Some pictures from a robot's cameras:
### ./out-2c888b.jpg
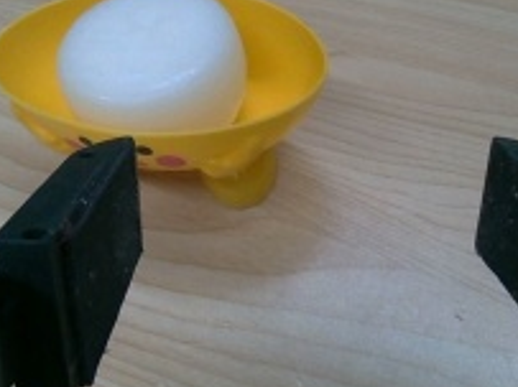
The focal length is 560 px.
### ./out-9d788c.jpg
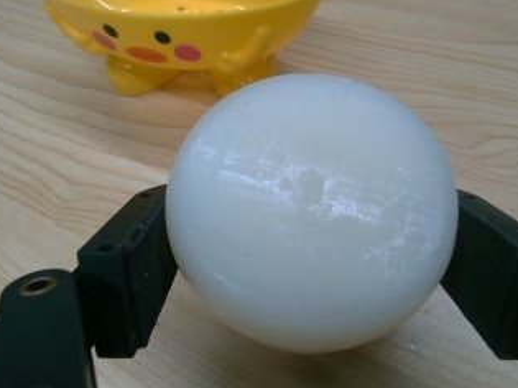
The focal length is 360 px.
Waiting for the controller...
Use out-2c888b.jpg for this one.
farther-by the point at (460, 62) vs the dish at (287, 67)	47 mm.
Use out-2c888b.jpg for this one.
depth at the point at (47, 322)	71 mm.
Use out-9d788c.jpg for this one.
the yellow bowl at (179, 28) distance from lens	125 mm.
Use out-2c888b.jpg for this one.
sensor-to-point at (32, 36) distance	216 mm.
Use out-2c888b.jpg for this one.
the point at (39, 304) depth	71 mm.
